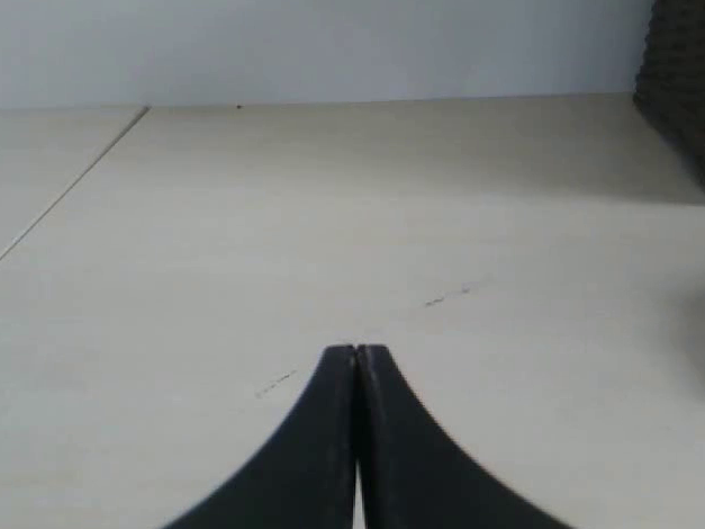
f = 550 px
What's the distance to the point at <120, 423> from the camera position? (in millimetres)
approximately 316 millimetres
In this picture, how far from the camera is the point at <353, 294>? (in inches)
approximately 15.2 inches
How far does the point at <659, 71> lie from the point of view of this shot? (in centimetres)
approximately 53.2 centimetres
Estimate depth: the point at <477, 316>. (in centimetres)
approximately 35.9 centimetres
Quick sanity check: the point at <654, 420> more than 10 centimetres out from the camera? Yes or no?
yes
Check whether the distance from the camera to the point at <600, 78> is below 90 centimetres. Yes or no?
yes
